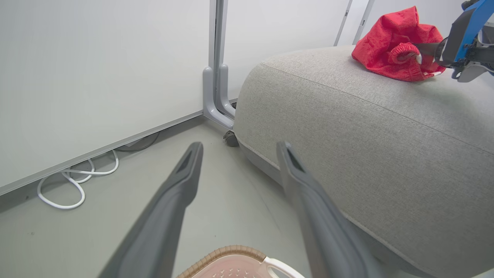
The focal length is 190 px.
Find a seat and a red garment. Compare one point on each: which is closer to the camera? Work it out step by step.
Seat: pixel (390, 137), depth ≈ 28.5 cm
Red garment: pixel (386, 52), depth ≈ 34.7 cm
Comparison: 28.5 < 34.7
Closer to the camera: seat
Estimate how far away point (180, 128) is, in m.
0.76
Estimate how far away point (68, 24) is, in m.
0.34
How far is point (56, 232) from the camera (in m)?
0.39
